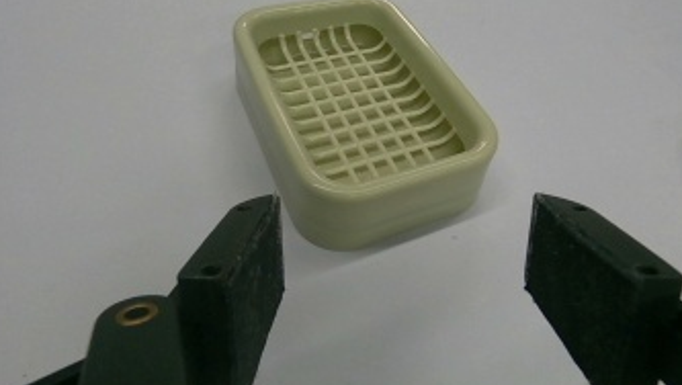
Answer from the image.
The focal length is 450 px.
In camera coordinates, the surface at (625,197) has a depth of 20.2 cm.
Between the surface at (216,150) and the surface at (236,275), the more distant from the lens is the surface at (216,150).
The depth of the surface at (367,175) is 18.4 cm.
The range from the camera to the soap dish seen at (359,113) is 20.0 cm.
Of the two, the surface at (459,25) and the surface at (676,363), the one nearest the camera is the surface at (676,363).
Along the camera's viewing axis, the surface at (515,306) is 16.4 cm out.
